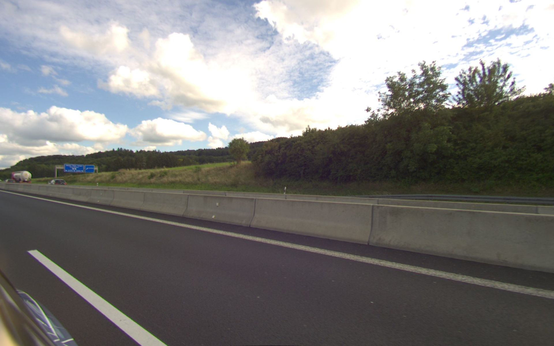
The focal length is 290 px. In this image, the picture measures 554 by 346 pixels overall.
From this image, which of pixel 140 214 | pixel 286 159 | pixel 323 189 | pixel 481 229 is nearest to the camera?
pixel 481 229

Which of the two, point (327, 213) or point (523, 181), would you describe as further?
point (523, 181)

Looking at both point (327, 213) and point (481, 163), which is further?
point (481, 163)

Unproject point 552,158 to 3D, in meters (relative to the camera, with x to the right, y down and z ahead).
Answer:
(17.91, -0.84, 18.41)

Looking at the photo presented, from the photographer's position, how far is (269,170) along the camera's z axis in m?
34.7

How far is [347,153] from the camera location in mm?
28923

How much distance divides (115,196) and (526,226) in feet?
52.8

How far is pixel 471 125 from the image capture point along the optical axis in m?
23.5

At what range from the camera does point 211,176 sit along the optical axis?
43641mm

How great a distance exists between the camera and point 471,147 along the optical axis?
71.8ft

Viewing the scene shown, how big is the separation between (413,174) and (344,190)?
624cm

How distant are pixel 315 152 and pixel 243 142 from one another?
52.8 ft

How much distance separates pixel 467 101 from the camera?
22.8m

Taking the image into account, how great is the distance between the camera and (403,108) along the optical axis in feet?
74.9

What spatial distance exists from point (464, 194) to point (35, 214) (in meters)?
22.6

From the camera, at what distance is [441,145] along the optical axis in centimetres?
2206

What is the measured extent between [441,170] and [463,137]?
2950mm

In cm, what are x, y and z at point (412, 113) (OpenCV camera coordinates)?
(1087, -440, 2238)

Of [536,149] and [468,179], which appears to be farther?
[468,179]

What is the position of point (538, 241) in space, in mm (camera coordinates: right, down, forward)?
(4072, 1037, 4416)

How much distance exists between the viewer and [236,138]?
4398 centimetres

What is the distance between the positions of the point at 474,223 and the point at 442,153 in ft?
66.7

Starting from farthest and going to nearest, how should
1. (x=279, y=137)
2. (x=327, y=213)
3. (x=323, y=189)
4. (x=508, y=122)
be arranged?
(x=279, y=137) > (x=323, y=189) > (x=508, y=122) > (x=327, y=213)
